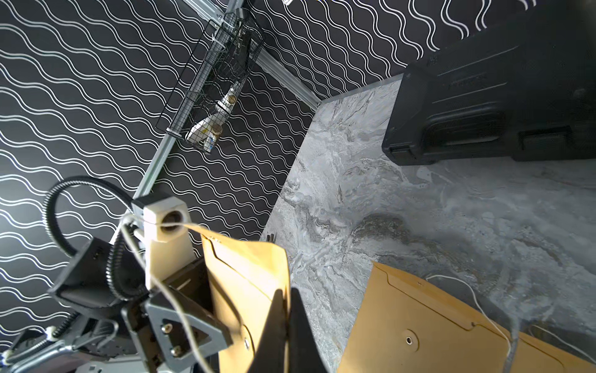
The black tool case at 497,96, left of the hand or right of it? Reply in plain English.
For alignment with the black tool case at 497,96, the direction of travel is right.
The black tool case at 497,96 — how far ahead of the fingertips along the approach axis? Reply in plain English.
Along where the gripper points, the separation between its tips and the black tool case at 497,96 is 21.9 centimeters.
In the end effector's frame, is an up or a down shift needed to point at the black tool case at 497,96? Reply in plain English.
In the gripper's frame, the vertical direction toward the black tool case at 497,96 is up.
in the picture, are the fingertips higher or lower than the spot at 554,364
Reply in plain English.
The fingertips are higher in the picture.
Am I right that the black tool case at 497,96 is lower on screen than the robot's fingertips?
No.
